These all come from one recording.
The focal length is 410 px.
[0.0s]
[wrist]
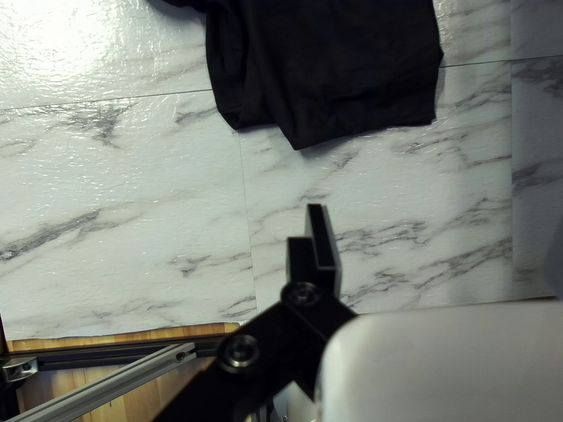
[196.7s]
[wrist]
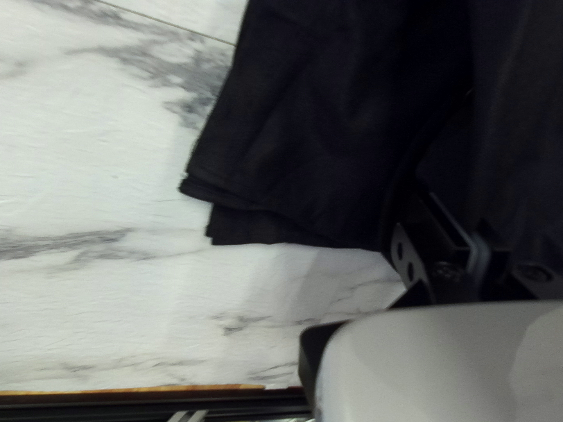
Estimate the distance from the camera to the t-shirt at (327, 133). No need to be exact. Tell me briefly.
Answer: The t-shirt at (327, 133) sits about 25 centimetres away.
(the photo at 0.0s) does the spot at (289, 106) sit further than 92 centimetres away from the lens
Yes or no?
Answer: no
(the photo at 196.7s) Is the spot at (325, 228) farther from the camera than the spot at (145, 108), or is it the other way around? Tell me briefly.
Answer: Probably the spot at (325, 228).
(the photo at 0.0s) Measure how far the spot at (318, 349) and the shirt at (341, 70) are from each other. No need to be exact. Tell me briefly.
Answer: About 41 centimetres.
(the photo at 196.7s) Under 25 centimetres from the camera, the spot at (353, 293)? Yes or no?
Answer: no
